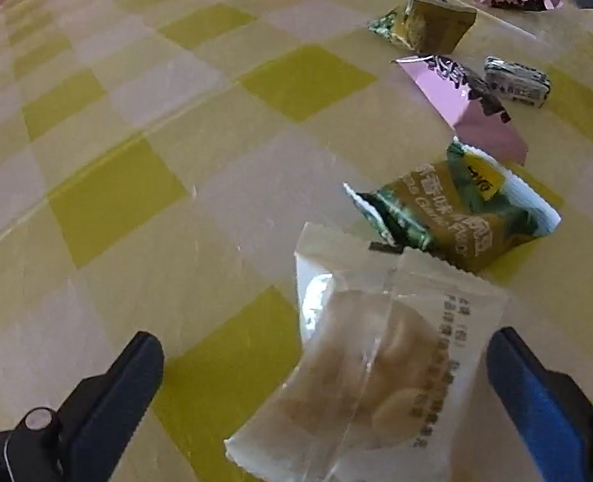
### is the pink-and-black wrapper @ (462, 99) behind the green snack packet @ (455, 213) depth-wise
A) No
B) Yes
B)

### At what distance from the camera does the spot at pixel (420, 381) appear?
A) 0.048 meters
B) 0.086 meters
B)

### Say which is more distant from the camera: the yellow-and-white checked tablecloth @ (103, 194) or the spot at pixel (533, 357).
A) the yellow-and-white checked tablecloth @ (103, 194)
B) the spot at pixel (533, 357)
A)

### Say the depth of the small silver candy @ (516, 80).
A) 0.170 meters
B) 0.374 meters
A)

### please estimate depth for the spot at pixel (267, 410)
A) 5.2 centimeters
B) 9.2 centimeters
B)

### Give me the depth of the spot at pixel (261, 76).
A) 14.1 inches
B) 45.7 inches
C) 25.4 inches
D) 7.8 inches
D)

